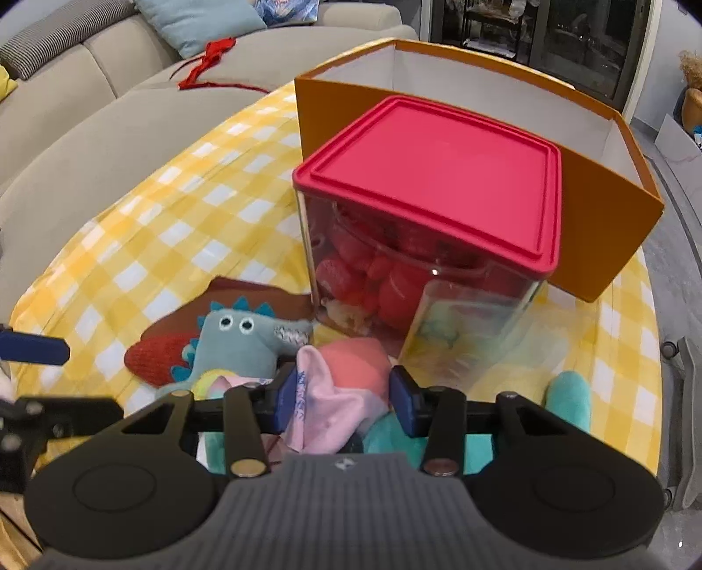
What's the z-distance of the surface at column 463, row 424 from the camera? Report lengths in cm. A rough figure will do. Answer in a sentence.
The camera is separated from the surface at column 463, row 424 by 7 centimetres.
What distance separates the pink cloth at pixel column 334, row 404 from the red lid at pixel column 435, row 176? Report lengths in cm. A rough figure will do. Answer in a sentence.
In the real scene, the pink cloth at pixel column 334, row 404 and the red lid at pixel column 435, row 176 are separated by 11 centimetres, point to point.
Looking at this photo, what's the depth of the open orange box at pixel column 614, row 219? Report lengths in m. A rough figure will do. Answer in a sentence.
The distance from the camera to the open orange box at pixel column 614, row 219 is 0.17 metres.
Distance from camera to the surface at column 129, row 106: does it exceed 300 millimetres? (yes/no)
Yes.
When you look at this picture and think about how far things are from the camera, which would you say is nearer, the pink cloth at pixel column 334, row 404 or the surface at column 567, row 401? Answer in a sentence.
In the depth comparison of the pink cloth at pixel column 334, row 404 and the surface at column 567, row 401, the closer one is the pink cloth at pixel column 334, row 404.
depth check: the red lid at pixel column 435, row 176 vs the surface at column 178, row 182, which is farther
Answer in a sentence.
Between the surface at column 178, row 182 and the red lid at pixel column 435, row 176, the one that lies farther from the camera is the surface at column 178, row 182.
